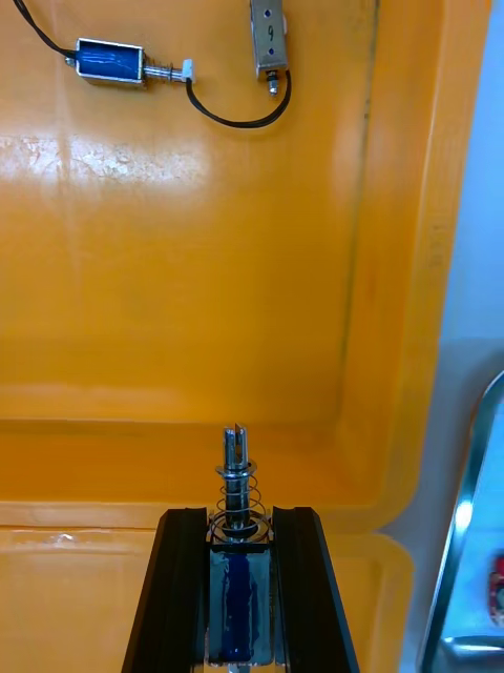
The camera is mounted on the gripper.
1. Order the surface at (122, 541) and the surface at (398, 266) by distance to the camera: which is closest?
surface at (398, 266)
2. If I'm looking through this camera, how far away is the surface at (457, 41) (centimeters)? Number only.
14.0
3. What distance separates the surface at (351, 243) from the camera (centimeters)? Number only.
22.2
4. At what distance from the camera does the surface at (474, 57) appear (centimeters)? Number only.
14.1
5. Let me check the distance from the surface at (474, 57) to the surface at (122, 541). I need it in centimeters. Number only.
24.6
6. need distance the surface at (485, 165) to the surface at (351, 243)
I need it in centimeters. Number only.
7.9
